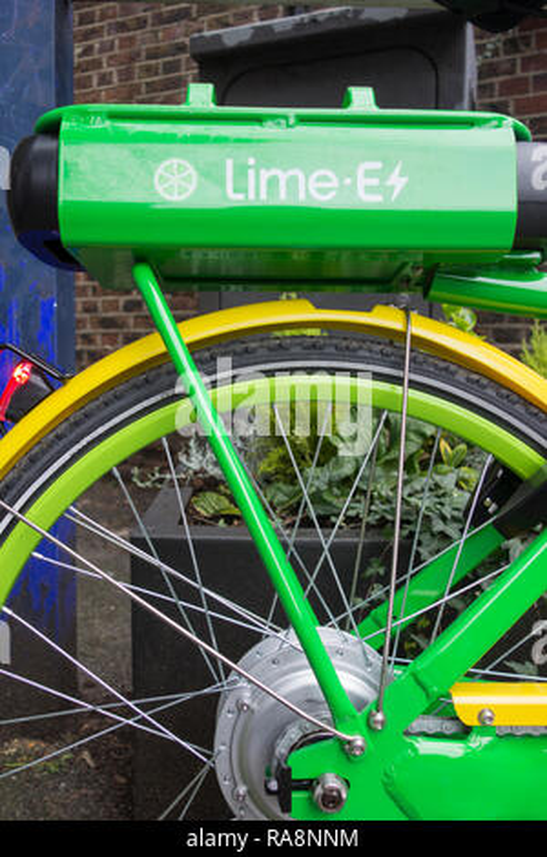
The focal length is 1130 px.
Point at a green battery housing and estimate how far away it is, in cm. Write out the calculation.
Pixel: (281, 194)
Endpoints: (59, 190), (515, 194)
Apparent size = √((515 - 59)² + (194 - 190)²) = 456 px
True size ≈ 30.9 cm
Distance from the camera = focal length × true size / apparent size = 1130 × 30.9 / 456 = 76.6 cm
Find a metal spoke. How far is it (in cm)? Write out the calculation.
Pixel: (314, 518)
Endpoints: (274, 405), (363, 653)
Apparent size = √((363 - 274)² + (653 - 405)²) = 263 px
True size ≈ 22.3 cm
Distance from the camera = focal length × true size / apparent size = 1130 × 22.3 / 263 = 95.8 cm
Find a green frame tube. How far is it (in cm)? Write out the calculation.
Pixel: (250, 504)
Endpoints: (141, 263), (352, 733)
Apparent size = √((352 - 141)² + (733 - 263)²) = 515 px
True size ≈ 36.7 cm
Distance from the camera = focal length × true size / apparent size = 1130 × 36.7 / 515 = 80.5 cm
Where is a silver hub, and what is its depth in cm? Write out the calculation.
Pixel: (274, 721)
Endpoints: (221, 788), (345, 633)
Apparent size = √((345 - 221)² + (788 - 633)²) = 198 px
True size ≈ 15.0 cm
Distance from the camera = focal length × true size / apparent size = 1130 × 15.0 / 198 = 85.6 cm
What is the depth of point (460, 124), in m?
0.78
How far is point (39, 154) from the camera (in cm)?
77.0
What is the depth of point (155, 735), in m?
1.15
